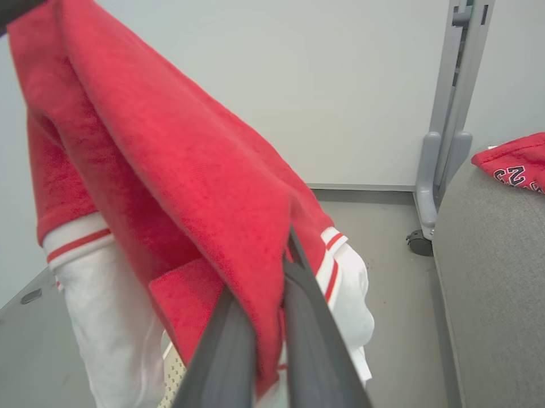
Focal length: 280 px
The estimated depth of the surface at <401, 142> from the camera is 730 millimeters.
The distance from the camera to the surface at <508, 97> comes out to 611 millimeters.
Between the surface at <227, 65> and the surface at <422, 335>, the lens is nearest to the surface at <422, 335>.
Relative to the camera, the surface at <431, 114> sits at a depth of 674 millimeters.
